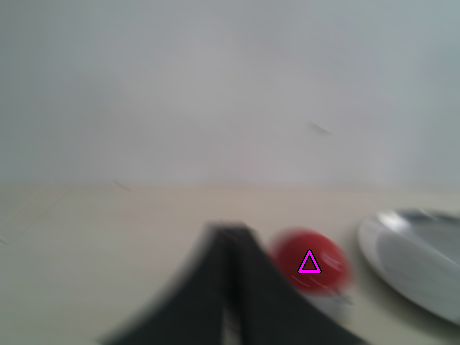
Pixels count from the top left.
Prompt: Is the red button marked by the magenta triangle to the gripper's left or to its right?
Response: Right.

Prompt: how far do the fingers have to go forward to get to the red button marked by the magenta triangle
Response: Around 22.9 cm.

